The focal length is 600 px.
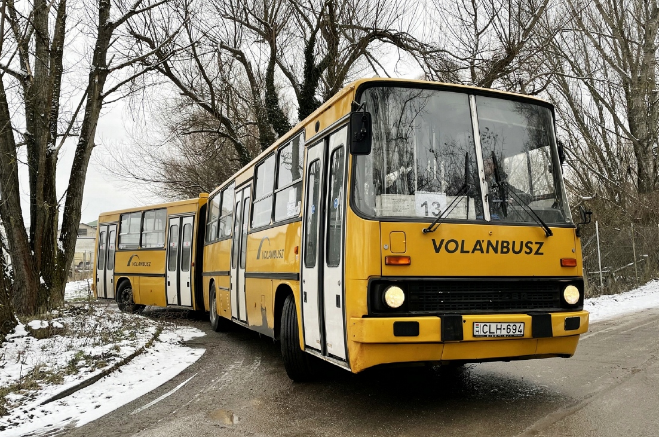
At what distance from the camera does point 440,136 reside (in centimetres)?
544

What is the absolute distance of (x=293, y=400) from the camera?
5.95 m

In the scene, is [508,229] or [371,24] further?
[371,24]

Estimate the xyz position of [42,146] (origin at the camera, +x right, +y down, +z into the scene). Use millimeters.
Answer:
(-5294, -1323, 11152)

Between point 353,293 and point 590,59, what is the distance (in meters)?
21.0

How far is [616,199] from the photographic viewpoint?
73.3 ft

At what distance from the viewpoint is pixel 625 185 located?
22355 millimetres

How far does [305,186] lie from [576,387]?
3443 millimetres

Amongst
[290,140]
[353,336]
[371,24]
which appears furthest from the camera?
[371,24]

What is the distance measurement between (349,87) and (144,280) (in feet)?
38.9

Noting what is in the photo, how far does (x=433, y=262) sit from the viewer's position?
499 cm

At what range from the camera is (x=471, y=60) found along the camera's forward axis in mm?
14942

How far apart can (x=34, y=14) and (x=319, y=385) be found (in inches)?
285

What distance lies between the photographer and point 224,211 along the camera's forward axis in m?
11.6

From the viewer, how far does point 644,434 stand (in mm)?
4227

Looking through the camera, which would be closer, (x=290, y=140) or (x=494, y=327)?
(x=494, y=327)

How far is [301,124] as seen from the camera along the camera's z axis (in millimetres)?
7159

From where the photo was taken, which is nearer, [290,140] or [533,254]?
[533,254]

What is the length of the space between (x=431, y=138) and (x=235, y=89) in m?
16.7

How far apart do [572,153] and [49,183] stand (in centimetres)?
1860

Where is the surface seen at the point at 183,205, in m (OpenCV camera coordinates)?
(-3.62, -0.31, 14.87)

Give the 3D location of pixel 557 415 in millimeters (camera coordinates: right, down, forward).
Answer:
(1866, 1612, 4871)

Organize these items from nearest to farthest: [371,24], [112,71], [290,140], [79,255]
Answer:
[290,140], [112,71], [371,24], [79,255]
